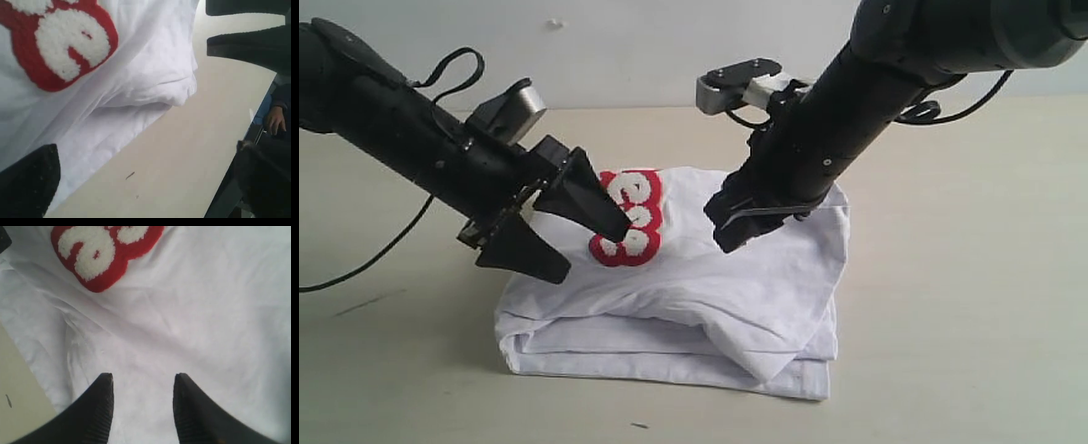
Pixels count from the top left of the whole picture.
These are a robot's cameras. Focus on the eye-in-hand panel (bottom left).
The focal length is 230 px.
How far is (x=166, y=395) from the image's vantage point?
18.5cm

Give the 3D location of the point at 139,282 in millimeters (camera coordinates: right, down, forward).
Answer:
(-5, -41, 180)

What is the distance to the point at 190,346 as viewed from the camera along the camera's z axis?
18.1cm

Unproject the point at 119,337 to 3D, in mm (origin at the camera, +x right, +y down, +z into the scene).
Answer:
(-21, 2, 182)

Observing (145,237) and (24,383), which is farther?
(24,383)

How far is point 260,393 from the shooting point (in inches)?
7.20

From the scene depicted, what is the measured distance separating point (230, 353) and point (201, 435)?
12.3 cm

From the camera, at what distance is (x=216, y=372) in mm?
187

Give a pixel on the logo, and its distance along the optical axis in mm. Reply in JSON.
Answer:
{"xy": [104, 250], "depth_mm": 181}

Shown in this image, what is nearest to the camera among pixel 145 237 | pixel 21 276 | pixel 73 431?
pixel 73 431

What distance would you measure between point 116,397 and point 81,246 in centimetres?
12.4

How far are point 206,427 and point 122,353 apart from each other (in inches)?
4.61

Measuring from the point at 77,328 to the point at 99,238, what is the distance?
7.4 cm

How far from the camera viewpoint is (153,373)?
18.2cm

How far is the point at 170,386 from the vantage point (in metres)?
0.185

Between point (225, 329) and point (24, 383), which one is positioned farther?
point (24, 383)

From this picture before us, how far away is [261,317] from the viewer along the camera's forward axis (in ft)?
0.592

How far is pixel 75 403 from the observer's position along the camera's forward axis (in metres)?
0.087
